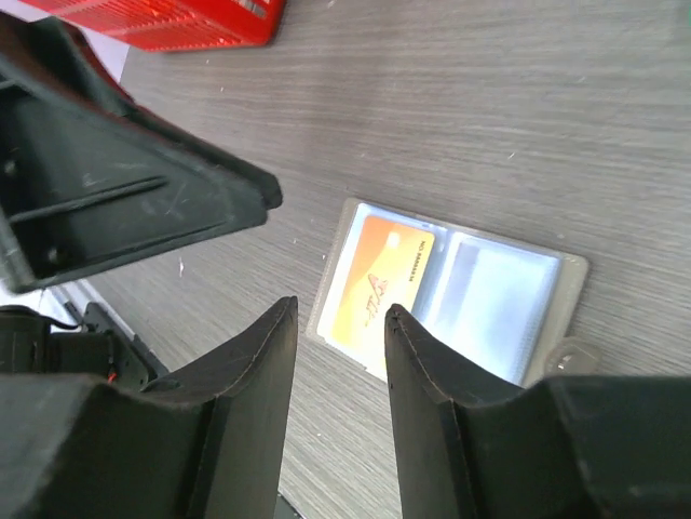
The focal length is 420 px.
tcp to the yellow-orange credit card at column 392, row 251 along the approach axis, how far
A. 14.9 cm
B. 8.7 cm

B. 8.7 cm

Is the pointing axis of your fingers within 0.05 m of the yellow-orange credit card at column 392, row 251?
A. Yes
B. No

B. No

